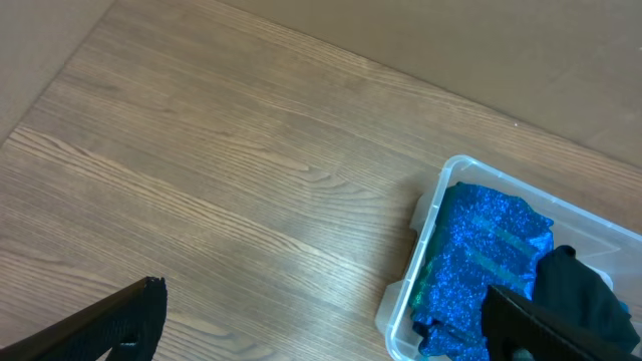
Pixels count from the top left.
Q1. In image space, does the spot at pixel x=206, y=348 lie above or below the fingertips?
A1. Below.

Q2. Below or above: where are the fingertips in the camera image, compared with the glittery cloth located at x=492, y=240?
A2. Below.

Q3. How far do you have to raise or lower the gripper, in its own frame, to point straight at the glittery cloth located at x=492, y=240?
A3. 18.1 cm down.

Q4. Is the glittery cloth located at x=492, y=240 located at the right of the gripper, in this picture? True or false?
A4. True.

